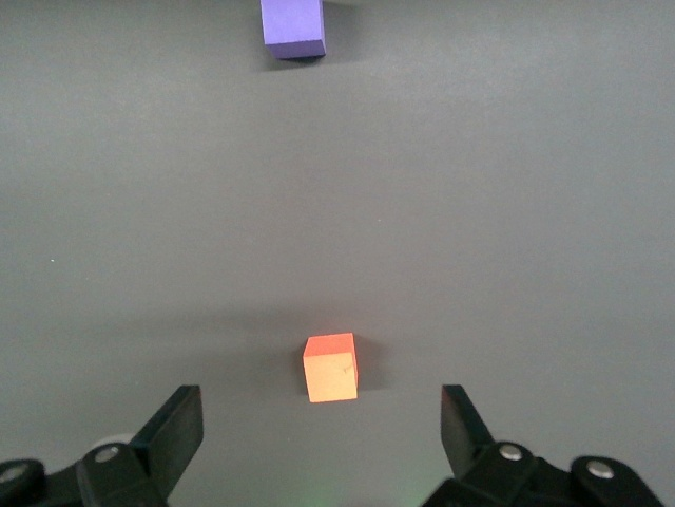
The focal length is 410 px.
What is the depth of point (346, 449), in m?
0.585
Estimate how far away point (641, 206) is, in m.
0.498
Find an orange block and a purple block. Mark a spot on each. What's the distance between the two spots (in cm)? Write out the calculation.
Orange block: at (329, 358), depth ≈ 49.4 cm
Purple block: at (291, 21), depth ≈ 41.9 cm
Offset across the image ≈ 36.8 cm
Depth offset = 49.4 - 41.9 = 7.5 cm
Straight-line distance = sqrt(offset across the image^2 + depth offset^2) = sqrt(36.8^2 + 7.5^2) = 37.6 cm
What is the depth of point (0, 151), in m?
0.520
